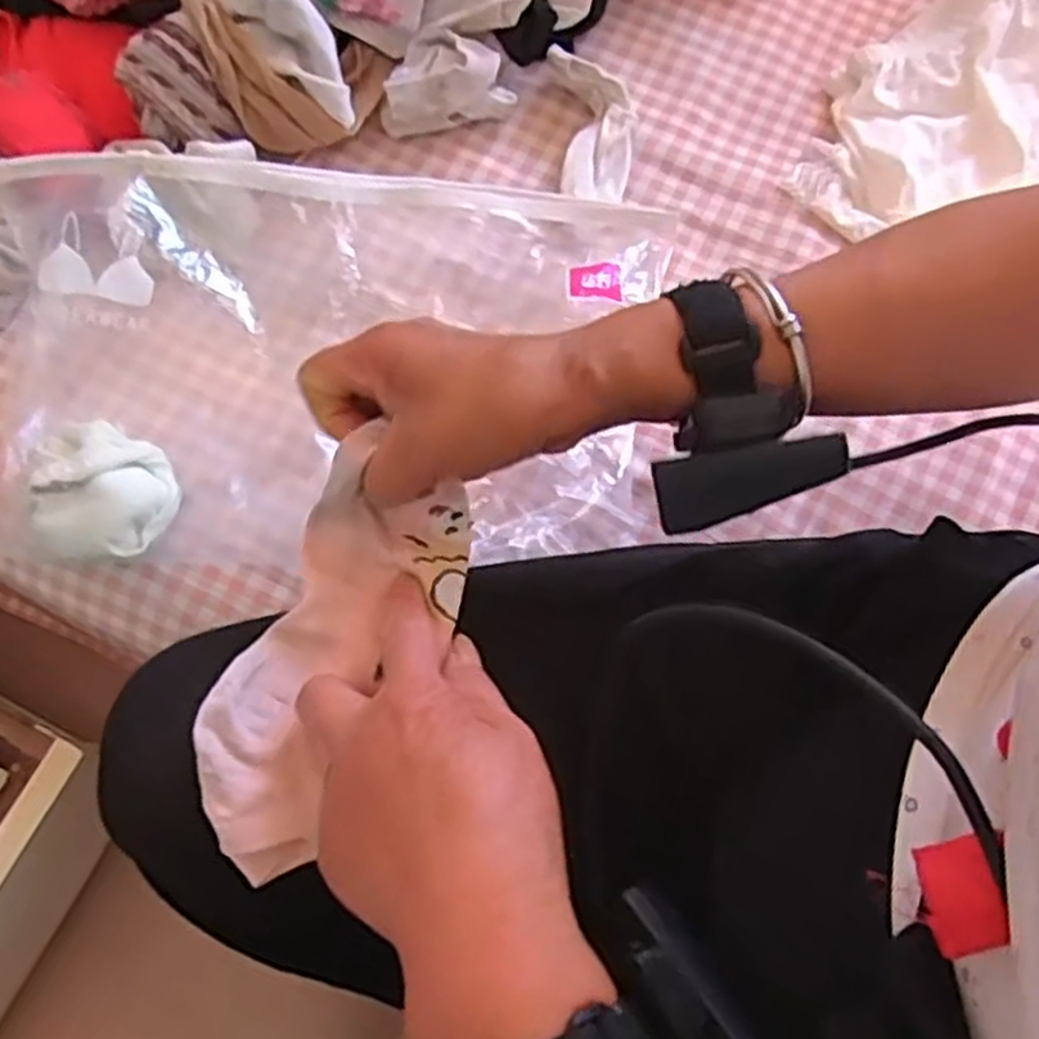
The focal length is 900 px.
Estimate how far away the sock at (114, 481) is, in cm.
49.2
